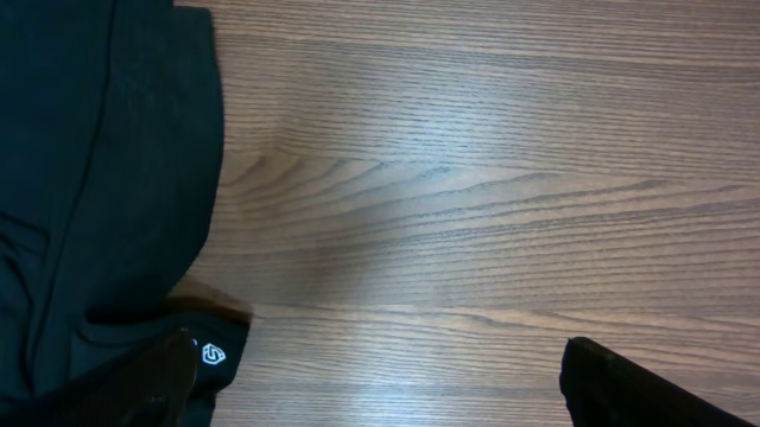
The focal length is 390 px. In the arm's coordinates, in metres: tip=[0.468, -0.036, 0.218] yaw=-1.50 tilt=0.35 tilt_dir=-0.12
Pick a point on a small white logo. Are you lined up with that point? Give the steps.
Small white logo: at (215, 356)
Spot straight below the gripper: (361, 225)
Offset right in the image ≈ -0.117 m
Offset up in the image ≈ -0.106 m
Image right, in the arm's axes = (cos(yaw), sin(yaw)) = (cos(-1.50), sin(-1.50)) = (0.071, -0.997)
Image up, in the arm's axes = (-sin(yaw), cos(yaw)) = (0.997, 0.071)
Move = offset right · image right + offset up · image up = -0.117 · (0.071, -0.997) + (-0.106) · (0.997, 0.071) = (-0.114, 0.109) m
New position = tip + move = (0.468, -0.036) + (-0.114, 0.109) = (0.354, 0.073) m
Distance to move = √((-0.114)² + 0.109²) = 0.158 m
Lined up (within 0.02 m)? 0.158 ≥ 0.02, so no
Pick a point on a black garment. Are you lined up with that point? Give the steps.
Black garment: at (112, 125)
Spot straight below the gripper: (361, 225)
Offset right in the image ≈ -0.186 m
Offset up in the image ≈ 0.076 m
Image right, in the arm's axes = (cos(yaw), sin(yaw)) = (cos(-1.50), sin(-1.50)) = (0.071, -0.997)
Image up, in the arm's axes = (-sin(yaw), cos(yaw)) = (0.997, 0.071)
Move = offset right · image right + offset up · image up = -0.186 · (0.071, -0.997) + 0.076 · (0.997, 0.071) = (0.063, 0.191) m
New position = tip + move = (0.468, -0.036) + (0.063, 0.191) = (0.531, 0.155) m
Distance to move = √(0.063² + 0.191²) = 0.201 m
Lined up (within 0.02 m)? 0.201 ≥ 0.02, so no
